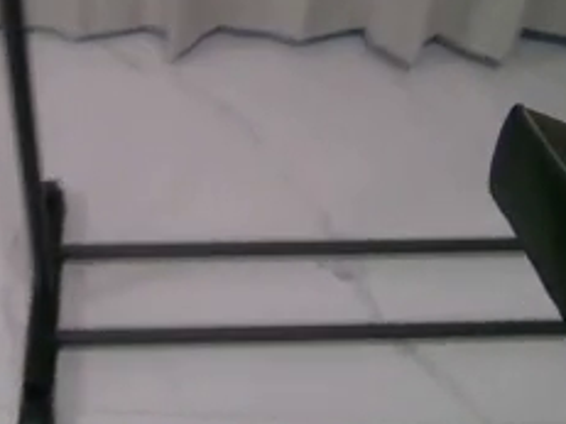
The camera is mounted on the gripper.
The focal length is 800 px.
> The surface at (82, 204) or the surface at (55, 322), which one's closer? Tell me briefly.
Looks like the surface at (55, 322).
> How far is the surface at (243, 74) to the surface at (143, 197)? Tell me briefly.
roughly 14.7 inches
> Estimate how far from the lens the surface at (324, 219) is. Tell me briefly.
Close to 46.2 inches.
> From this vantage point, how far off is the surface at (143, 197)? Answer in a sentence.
That's 45.4 inches.
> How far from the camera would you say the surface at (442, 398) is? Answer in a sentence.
I'd say 38.4 inches.
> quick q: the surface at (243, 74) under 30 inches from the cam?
no
